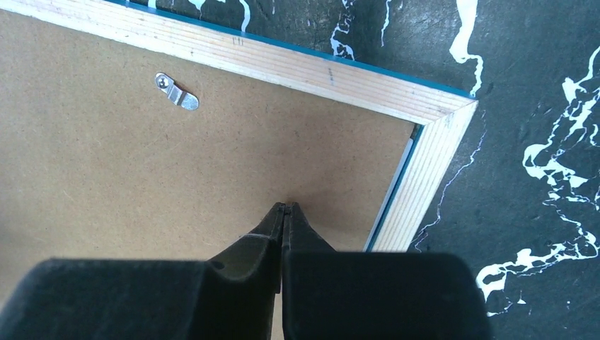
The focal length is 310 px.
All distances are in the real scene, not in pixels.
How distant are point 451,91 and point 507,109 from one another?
3.5cm

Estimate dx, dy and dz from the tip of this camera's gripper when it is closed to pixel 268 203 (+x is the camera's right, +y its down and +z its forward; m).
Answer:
(-0.008, -0.002, 0.005)

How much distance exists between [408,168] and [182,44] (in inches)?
4.15

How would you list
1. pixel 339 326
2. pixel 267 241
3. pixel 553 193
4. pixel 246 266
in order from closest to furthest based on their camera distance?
pixel 339 326
pixel 246 266
pixel 267 241
pixel 553 193

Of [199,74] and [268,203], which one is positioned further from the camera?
[268,203]

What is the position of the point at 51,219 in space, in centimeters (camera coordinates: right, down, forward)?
(-15.5, 2.9, 18.9)

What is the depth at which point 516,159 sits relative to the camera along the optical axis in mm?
137

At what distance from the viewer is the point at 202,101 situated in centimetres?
13.6

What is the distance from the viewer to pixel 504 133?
0.134 m

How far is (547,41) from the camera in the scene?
0.384 ft

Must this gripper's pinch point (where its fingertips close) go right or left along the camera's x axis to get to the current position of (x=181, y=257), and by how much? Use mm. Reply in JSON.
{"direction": "left", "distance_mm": 63}

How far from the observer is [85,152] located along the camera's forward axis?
161mm

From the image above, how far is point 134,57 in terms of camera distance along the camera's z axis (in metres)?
0.133

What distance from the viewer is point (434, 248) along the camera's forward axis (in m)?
0.164

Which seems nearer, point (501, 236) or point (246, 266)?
point (246, 266)

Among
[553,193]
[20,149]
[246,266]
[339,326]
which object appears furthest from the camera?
[20,149]

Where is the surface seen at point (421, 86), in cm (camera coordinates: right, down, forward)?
(4.5, -3.2, 11.4)

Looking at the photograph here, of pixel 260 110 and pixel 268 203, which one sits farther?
pixel 268 203

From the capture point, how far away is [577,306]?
0.163 metres

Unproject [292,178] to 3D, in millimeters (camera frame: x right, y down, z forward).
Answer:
(-4, 2, 145)

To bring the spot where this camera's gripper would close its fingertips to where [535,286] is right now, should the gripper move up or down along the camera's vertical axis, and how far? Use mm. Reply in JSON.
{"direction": "down", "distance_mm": 43}

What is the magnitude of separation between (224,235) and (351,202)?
0.239 ft

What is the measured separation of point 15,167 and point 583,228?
0.301m

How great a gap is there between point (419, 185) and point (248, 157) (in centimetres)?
7.7

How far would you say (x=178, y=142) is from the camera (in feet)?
0.485

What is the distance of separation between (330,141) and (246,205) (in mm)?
55

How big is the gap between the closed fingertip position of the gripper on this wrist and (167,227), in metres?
0.074
